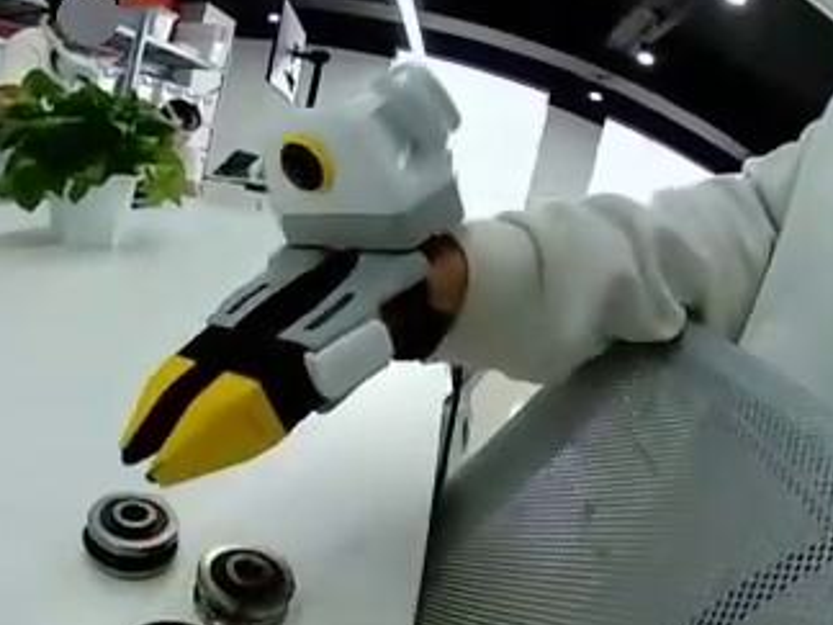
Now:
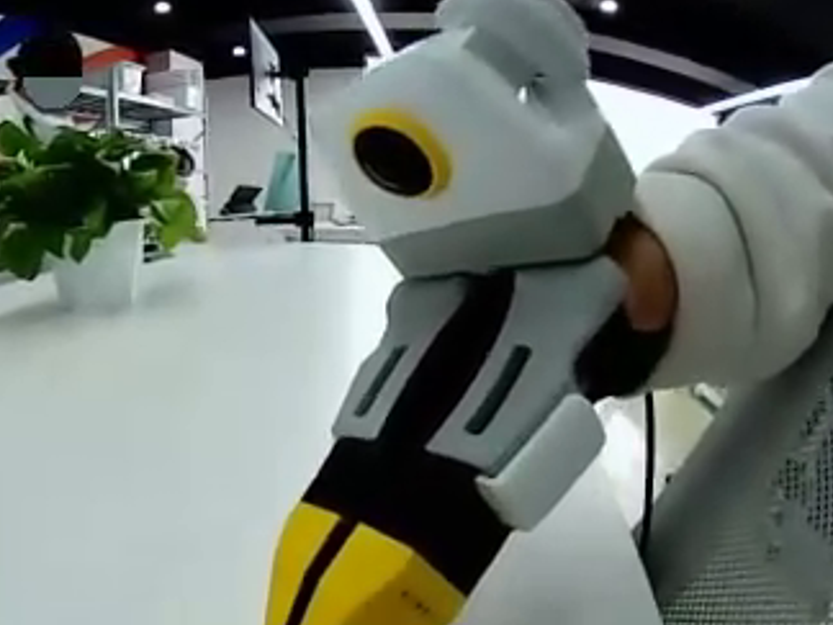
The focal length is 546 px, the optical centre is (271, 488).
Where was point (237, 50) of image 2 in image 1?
[272, 16]
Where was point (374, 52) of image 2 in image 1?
[405, 45]
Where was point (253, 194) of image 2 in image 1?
[249, 160]
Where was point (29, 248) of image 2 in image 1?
[34, 183]
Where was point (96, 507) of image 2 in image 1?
[59, 393]
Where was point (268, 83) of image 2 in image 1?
[288, 61]
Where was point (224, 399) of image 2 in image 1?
[166, 338]
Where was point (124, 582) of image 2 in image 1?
[70, 438]
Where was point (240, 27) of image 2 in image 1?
out of view
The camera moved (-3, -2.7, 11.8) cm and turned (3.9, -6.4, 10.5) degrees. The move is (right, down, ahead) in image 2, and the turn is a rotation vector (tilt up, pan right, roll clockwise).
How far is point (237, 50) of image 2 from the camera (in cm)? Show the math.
In image 1: (272, 16)
Lens distortion: too large to triangulate
Depth by eye ≈ 420.6 cm
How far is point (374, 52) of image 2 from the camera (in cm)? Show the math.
In image 1: (405, 45)
Lens distortion: too large to triangulate
Depth by eye ≈ 419.8 cm
